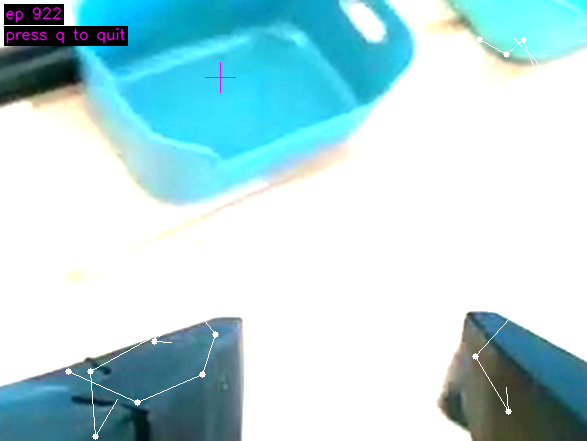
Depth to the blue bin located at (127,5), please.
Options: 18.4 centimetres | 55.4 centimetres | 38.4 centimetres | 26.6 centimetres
38.4 centimetres
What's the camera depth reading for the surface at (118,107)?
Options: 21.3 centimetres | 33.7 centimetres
33.7 centimetres
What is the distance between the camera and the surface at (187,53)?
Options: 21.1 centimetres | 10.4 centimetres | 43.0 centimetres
43.0 centimetres
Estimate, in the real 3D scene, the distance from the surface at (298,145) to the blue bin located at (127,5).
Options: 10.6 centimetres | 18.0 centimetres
10.6 centimetres
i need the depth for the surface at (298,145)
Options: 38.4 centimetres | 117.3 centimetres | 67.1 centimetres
38.4 centimetres
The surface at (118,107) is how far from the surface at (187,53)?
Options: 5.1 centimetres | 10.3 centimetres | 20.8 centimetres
10.3 centimetres
